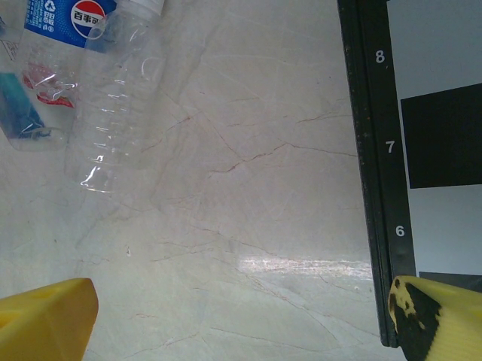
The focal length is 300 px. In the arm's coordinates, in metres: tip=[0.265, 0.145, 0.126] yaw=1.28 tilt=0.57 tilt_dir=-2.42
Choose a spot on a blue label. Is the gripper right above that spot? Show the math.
Blue label: at (62, 20)
Spot straight below the gripper: (326, 207)
Gap right in the picture ≈ -0.175 m
Gap up in the picture ≈ 0.129 m
Picture right, in the arm's axes = (cos(yaw), sin(yaw)) = (cos(1.28), sin(1.28)) = (0.287, 0.958)
Picture up, in the arm's axes = (-sin(yaw), cos(yaw)) = (-0.958, 0.287)
Move = gap right × picture right + gap up × picture up = -0.175 × (0.287, 0.958) + 0.129 × (-0.958, 0.287) = (-0.174, -0.131) m
Target = tip + move = (0.265, 0.145) + (-0.174, -0.131) = (0.091, 0.014) m
Distance to move = √((-0.174)² + (-0.131)²) = 0.218 m
Lined up (within 0.02 m)? 0.218 ≥ 0.02, so no
